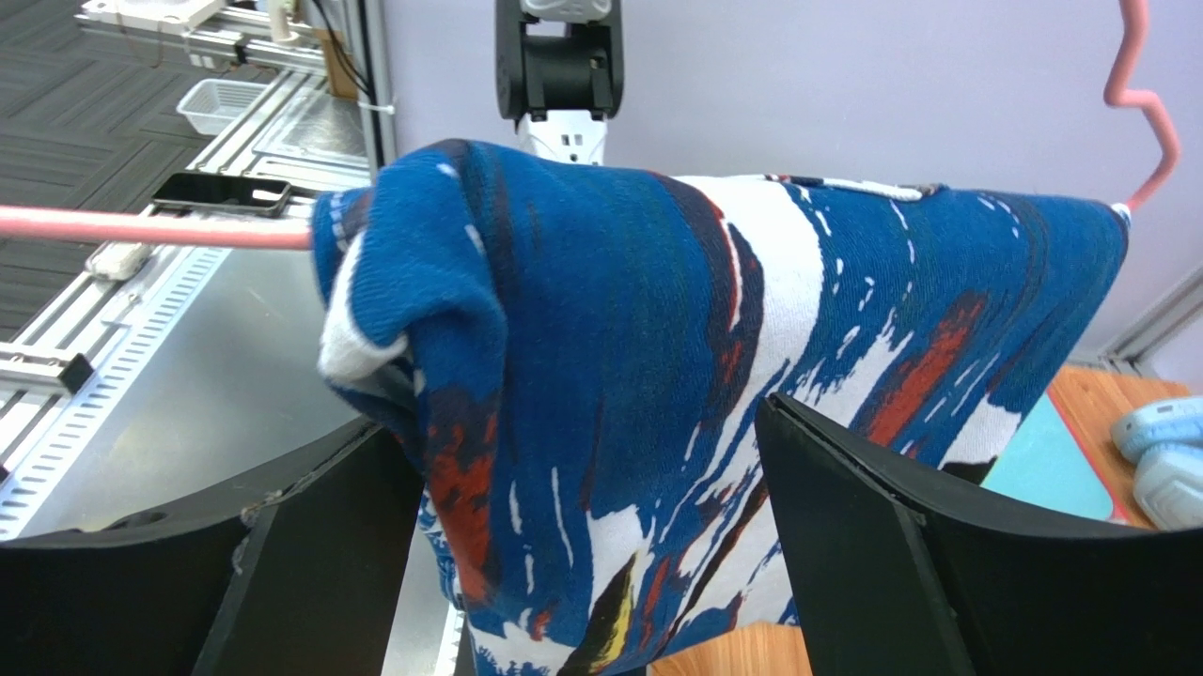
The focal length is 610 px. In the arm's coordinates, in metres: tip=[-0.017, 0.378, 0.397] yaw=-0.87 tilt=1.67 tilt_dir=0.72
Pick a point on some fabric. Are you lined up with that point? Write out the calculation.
Fabric: pixel (595, 301)
Going straight down, the gripper lands: below the image
Error right in the image: about -0.005 m
Error up in the image: about -0.004 m
Image right, in the arm's axes = (cos(yaw), sin(yaw)) = (cos(-0.87), sin(-0.87)) = (0.645, -0.764)
Image up, in the arm's axes = (-sin(yaw), cos(yaw)) = (0.764, 0.645)
Move = error right * image right + error up * image up = -0.005 * (0.645, -0.764) + (-0.004) * (0.764, 0.645) = (-0.006, 0.001) m
Goal = tip + move = (-0.017, 0.378) + (-0.006, 0.001) = (-0.023, 0.379) m
Distance to move = sqrt((-0.006)^2 + 0.001^2) = 0.006 m
Lined up (within 0.02 m)? 0.006 < 0.02, so yes
